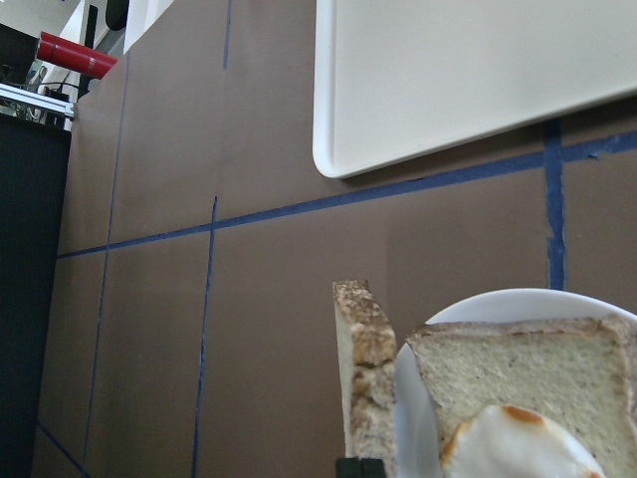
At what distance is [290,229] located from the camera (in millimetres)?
445

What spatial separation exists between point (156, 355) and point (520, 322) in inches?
21.07

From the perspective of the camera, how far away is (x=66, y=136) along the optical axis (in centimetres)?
120.9

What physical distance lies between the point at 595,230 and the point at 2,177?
1.254 meters

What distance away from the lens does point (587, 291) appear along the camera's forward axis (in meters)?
0.243

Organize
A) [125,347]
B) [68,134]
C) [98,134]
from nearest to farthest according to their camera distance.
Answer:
[125,347], [98,134], [68,134]

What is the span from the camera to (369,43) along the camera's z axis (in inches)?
15.50

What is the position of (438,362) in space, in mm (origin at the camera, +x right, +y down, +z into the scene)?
(64, 68, 250)

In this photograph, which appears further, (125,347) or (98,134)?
(98,134)

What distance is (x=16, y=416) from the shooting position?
3.473 ft

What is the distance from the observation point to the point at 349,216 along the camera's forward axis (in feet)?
1.265

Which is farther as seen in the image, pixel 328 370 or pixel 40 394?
pixel 40 394

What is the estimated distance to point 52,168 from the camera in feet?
3.855

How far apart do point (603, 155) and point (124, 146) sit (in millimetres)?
816

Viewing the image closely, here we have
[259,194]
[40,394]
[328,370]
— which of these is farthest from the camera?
[40,394]

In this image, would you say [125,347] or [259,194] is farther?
[125,347]

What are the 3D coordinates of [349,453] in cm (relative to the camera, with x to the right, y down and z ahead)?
(0.9, 6.3, 13.4)

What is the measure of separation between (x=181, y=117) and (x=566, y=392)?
2.032 feet

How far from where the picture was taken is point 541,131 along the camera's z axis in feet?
0.893

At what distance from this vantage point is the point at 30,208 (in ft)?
3.710

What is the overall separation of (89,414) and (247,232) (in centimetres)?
56.2

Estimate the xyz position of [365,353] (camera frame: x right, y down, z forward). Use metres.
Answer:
(0.013, 0.033, 0.132)

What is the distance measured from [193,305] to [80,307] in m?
0.505
